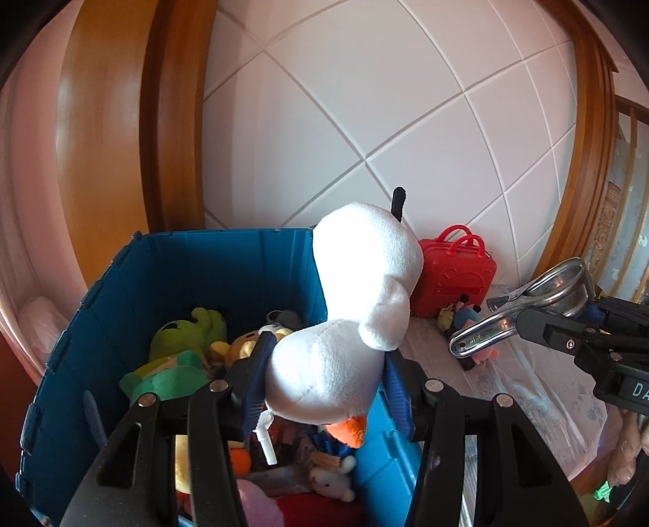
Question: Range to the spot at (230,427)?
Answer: 6.3cm

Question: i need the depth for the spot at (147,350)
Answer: 38.2cm

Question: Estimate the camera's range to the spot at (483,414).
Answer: 6.2cm

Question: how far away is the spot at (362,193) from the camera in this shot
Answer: 68.1cm

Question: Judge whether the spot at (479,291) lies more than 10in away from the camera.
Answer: Yes

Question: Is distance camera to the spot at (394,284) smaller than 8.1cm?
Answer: No

